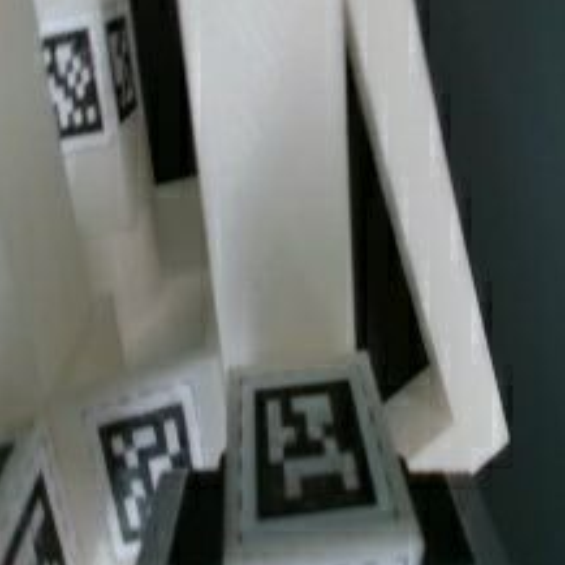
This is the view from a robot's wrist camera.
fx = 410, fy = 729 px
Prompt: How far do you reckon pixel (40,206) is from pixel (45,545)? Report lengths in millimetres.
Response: 45mm

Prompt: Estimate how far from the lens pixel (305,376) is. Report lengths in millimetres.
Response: 82mm

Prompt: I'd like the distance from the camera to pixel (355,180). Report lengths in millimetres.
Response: 191mm

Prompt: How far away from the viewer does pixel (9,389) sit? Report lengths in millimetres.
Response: 97mm

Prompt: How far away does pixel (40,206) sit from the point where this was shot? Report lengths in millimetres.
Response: 103mm

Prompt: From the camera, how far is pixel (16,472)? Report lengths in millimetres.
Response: 90mm

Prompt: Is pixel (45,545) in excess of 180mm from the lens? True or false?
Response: false

